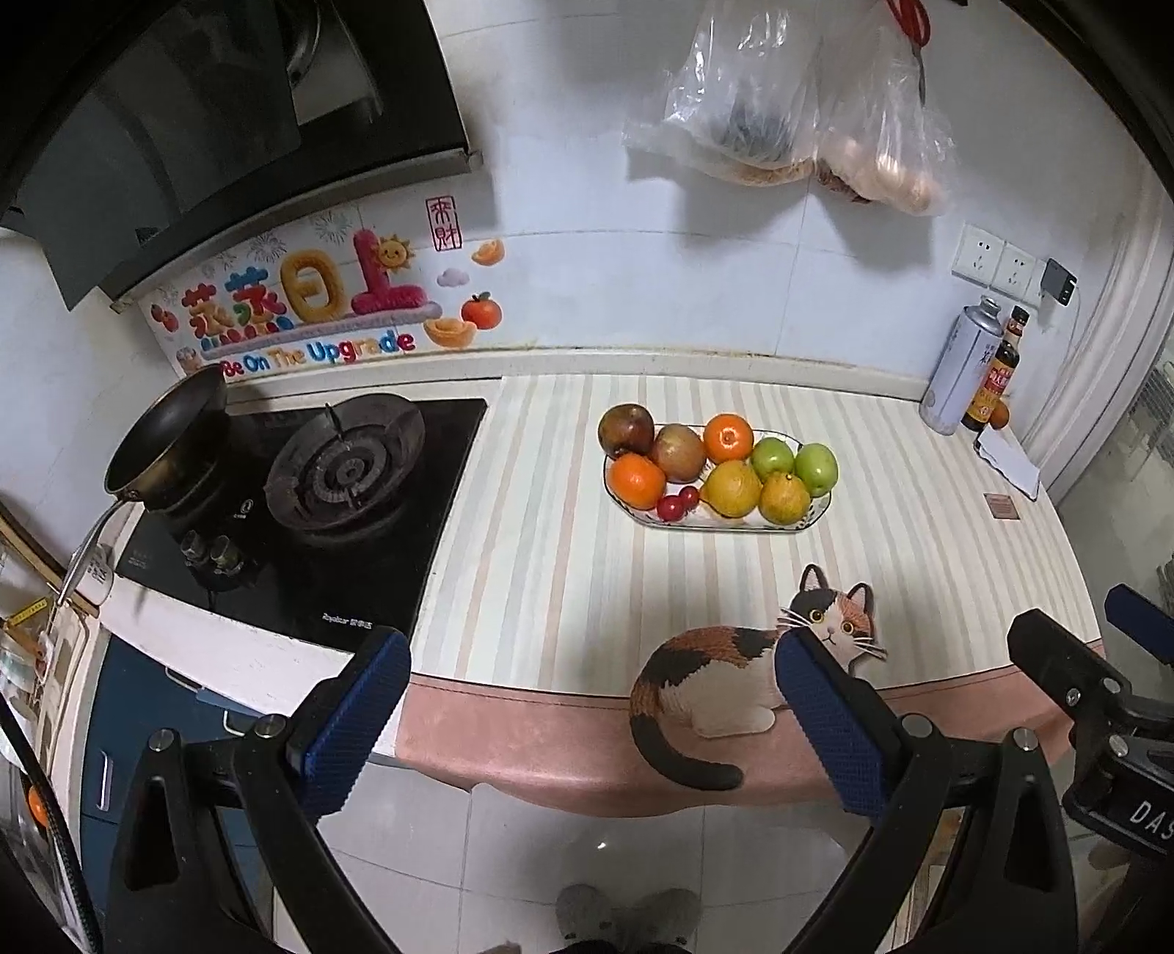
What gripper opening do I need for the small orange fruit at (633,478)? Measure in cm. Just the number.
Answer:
6.3
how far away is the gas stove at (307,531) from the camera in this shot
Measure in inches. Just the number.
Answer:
20.4
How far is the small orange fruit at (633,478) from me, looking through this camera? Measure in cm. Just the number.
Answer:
47.8
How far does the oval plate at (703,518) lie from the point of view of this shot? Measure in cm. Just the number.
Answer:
50.2
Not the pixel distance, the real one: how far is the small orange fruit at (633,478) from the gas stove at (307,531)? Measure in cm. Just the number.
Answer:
43.2
